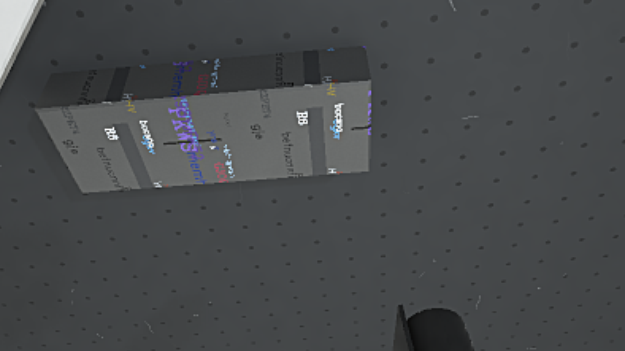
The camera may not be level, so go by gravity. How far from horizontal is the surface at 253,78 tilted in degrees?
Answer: 90 degrees
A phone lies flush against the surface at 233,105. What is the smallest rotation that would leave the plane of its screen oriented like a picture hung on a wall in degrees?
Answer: 90 degrees
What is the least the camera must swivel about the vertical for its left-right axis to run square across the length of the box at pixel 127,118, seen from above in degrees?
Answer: 88 degrees
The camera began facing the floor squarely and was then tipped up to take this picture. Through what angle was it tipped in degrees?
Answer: 45 degrees
